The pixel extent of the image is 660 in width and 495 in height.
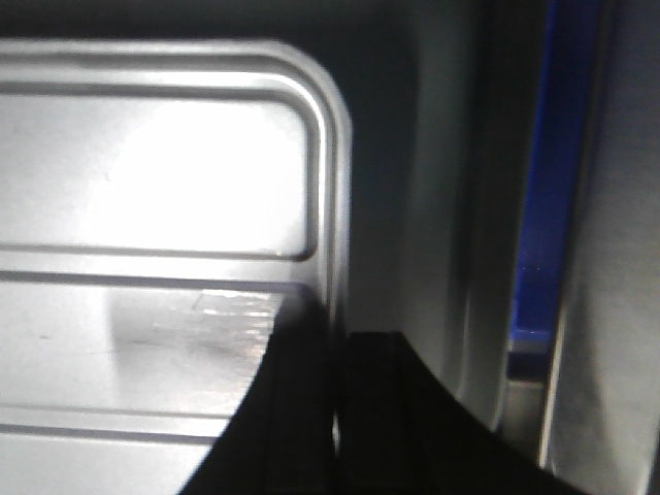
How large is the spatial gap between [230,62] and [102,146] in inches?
1.42

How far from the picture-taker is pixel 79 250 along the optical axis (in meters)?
0.126

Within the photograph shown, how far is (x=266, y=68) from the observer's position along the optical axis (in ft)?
0.335

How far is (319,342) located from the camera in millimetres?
107

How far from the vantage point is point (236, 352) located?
12.9 cm

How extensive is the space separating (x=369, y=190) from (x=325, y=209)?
0.028 meters

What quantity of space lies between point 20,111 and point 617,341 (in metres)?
0.151

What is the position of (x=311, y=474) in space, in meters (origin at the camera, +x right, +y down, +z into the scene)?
(-0.002, 0.033, 0.068)

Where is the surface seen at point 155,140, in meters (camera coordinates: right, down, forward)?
(-0.038, -0.020, 0.113)

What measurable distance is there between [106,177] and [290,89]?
0.047 meters

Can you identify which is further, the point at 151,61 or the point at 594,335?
the point at 594,335

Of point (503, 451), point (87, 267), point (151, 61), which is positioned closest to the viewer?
point (503, 451)

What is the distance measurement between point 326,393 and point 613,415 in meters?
0.087

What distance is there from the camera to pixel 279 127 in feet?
0.359

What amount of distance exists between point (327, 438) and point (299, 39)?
9.2 cm

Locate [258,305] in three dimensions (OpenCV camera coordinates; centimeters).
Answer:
(-1.7, 1.8, 12.5)

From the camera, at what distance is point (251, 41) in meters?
0.101

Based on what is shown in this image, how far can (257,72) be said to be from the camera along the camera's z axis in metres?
0.103

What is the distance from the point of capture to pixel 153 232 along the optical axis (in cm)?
12.1

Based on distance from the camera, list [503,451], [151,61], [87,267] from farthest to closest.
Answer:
[87,267]
[151,61]
[503,451]

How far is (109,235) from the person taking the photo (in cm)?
12.3

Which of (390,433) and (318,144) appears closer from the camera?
(390,433)

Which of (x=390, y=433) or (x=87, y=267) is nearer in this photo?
(x=390, y=433)
